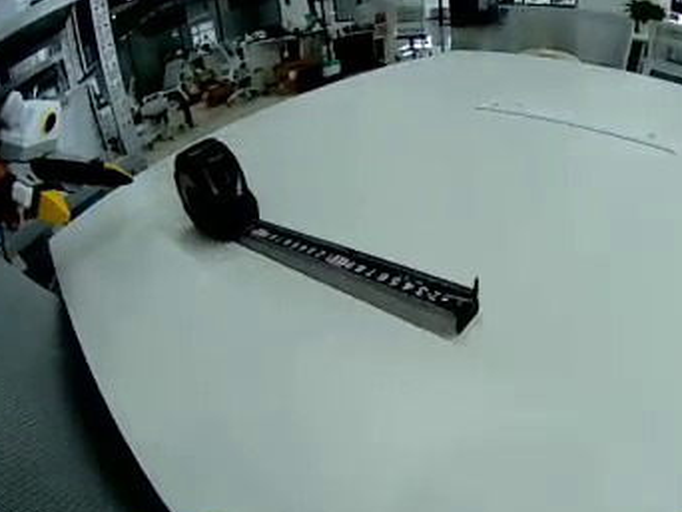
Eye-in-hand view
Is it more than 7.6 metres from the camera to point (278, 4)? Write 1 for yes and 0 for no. 0
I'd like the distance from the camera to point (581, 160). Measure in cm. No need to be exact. 39 centimetres, roughly.
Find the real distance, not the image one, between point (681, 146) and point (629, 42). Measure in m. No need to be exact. Roughly 0.82 metres.
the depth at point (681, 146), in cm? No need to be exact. Its depth is about 41 centimetres.
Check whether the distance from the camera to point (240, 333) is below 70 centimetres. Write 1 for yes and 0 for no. 1
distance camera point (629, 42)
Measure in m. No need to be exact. Somewhere near 0.93 metres.
